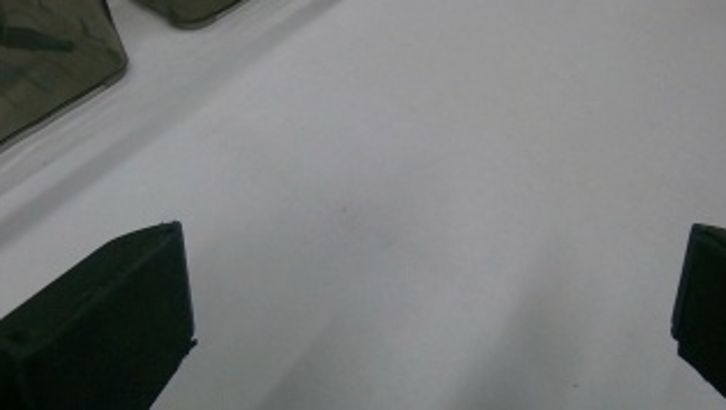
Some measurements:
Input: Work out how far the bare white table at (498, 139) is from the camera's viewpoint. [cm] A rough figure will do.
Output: 18 cm
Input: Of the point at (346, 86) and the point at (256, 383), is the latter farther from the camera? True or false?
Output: False
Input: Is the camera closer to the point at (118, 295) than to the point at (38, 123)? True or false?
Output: True
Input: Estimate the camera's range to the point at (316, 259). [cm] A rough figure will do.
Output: 14 cm
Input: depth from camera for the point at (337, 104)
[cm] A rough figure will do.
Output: 18 cm
